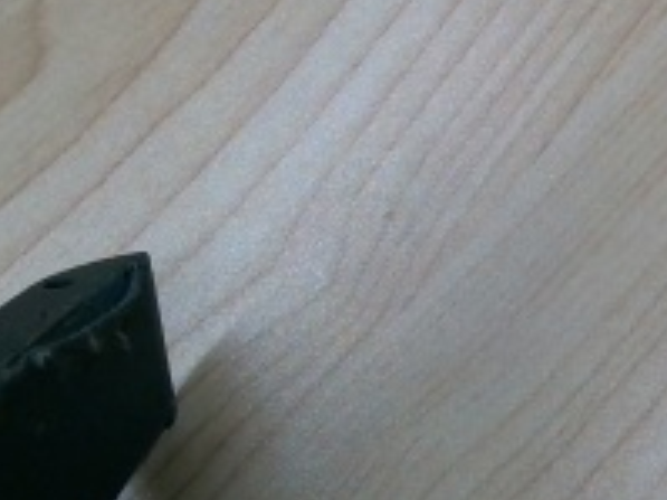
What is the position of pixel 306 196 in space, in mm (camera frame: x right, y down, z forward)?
(-3, -8, 111)

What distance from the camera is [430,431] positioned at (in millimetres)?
92

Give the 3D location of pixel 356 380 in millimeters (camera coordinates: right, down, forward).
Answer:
(3, 17, 97)

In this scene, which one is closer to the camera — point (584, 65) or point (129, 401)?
point (129, 401)

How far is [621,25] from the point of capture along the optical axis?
11.7 centimetres

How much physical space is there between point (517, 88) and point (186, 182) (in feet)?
0.17

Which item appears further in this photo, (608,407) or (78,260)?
(78,260)

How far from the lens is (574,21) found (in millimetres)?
118

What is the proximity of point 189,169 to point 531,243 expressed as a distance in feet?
0.17

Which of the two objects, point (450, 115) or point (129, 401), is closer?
point (129, 401)

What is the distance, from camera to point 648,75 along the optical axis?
0.366 feet

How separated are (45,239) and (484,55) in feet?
0.24

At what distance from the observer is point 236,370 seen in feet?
0.33

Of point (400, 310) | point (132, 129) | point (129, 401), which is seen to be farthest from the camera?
point (132, 129)

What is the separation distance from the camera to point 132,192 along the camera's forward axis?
0.12 m

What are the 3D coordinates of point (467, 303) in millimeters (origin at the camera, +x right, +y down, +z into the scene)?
(19, 7, 99)

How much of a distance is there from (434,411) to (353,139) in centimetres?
4.4

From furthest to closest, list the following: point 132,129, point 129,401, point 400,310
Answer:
point 132,129 → point 400,310 → point 129,401

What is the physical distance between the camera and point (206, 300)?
106 millimetres

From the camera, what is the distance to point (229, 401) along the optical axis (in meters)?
0.10

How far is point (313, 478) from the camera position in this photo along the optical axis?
3.64 inches

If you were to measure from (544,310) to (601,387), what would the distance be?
0.01 metres

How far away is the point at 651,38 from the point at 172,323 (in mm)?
87
